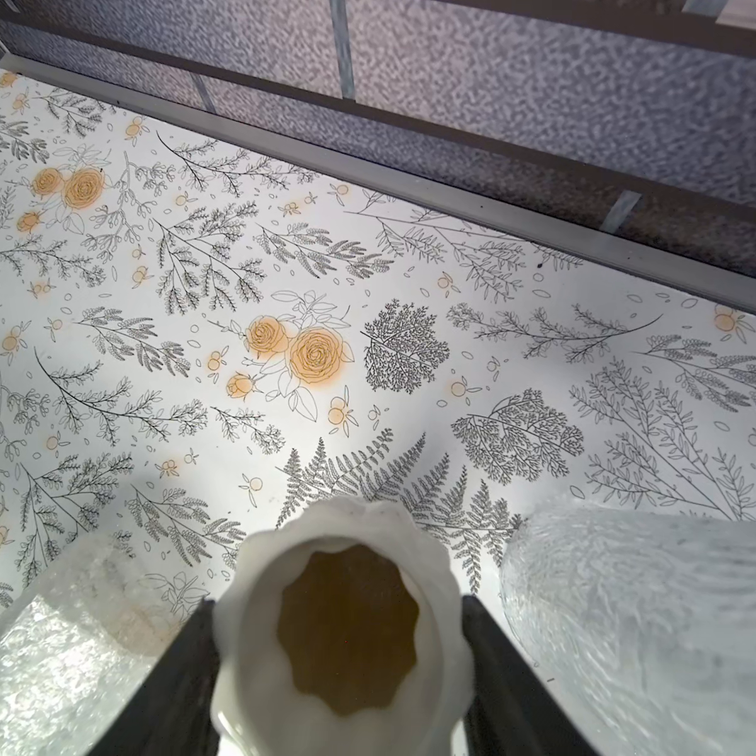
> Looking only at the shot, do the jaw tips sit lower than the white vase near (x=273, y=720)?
no
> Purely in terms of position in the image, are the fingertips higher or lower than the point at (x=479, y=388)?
lower
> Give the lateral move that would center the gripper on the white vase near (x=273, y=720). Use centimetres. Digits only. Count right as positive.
-1.3
